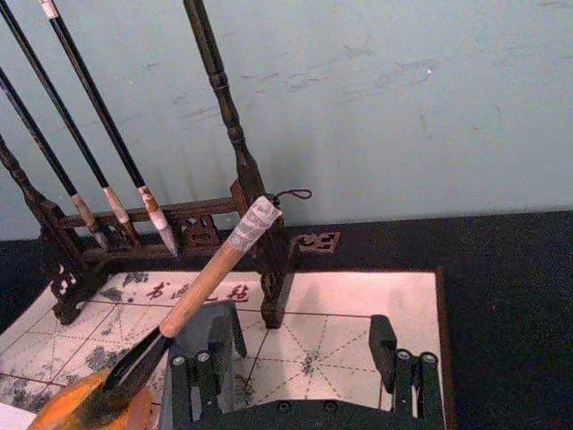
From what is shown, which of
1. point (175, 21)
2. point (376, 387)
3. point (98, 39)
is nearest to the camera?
point (376, 387)

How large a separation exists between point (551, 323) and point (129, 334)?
36.8 centimetres

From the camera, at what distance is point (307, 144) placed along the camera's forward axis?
1.262ft

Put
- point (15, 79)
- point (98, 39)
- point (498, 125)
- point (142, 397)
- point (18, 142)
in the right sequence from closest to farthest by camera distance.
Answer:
point (142, 397) → point (498, 125) → point (98, 39) → point (15, 79) → point (18, 142)

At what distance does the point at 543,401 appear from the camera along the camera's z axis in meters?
0.21

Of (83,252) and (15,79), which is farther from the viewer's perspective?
(15,79)

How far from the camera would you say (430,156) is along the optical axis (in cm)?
35.4

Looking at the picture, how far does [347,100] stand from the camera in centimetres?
34.6

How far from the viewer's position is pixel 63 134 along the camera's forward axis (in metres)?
0.48

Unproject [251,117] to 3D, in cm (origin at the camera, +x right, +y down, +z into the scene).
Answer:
(-3.6, -10.7, 38.5)

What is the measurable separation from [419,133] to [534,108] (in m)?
0.10

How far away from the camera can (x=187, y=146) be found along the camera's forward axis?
43.4 centimetres

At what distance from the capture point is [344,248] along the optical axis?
1.253 feet

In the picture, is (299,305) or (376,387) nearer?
(376,387)

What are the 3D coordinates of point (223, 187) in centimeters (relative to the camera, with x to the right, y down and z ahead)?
(-7.9, -3.6, 45.6)

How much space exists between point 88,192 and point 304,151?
0.35 m

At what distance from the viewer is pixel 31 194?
365 millimetres

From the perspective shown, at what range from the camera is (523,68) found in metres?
0.29

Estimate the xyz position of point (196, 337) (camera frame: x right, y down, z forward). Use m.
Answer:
(-0.064, 0.090, 0.258)

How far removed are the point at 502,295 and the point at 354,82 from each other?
22.6cm

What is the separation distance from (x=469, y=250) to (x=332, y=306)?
14.1cm

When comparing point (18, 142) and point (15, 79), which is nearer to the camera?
point (15, 79)

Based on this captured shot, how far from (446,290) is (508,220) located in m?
0.12
